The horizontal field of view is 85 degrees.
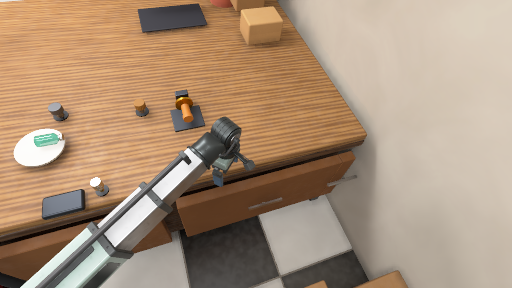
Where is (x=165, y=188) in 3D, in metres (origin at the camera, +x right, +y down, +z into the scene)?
(-0.216, 0.106, 0.674)

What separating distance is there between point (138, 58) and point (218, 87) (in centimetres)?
44.7

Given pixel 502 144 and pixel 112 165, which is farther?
pixel 112 165

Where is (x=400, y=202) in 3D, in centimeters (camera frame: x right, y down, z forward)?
(65.4, 26.5, 127.6)

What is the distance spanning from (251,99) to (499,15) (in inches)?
35.65

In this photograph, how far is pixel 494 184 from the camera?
2.847 ft

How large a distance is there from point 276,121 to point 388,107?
485 millimetres

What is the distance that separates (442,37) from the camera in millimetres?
918

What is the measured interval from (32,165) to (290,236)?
136.7cm

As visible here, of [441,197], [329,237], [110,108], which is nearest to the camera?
[441,197]

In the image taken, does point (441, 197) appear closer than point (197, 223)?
Yes

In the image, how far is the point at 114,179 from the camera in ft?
3.455

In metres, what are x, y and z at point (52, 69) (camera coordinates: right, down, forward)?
(-0.961, -0.352, 1.332)

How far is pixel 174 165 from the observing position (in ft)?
2.142

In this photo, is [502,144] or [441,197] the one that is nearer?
[502,144]

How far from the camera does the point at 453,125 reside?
951 millimetres

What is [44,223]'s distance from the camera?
97.4 cm

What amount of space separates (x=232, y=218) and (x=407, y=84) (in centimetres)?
105.7

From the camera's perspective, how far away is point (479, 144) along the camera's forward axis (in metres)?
0.883

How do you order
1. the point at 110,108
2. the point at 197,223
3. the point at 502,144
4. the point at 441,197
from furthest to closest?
the point at 197,223, the point at 110,108, the point at 441,197, the point at 502,144

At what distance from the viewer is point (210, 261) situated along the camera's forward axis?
1.645 metres

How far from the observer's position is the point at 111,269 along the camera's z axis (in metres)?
0.640

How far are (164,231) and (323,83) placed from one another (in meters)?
1.082
